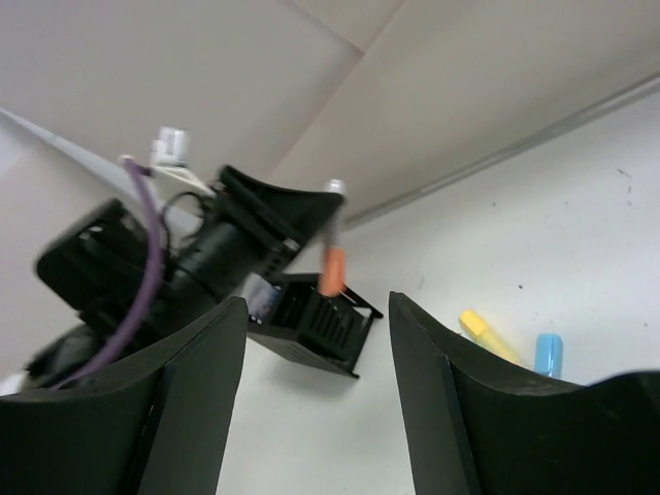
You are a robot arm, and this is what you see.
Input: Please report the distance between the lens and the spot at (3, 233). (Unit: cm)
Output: 77 cm
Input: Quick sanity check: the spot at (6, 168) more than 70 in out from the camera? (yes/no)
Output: No
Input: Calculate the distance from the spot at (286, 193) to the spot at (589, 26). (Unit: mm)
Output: 466 mm
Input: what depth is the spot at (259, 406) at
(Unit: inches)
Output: 29 in
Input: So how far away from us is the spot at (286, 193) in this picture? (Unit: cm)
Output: 37 cm
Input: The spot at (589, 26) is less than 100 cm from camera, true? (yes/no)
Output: Yes
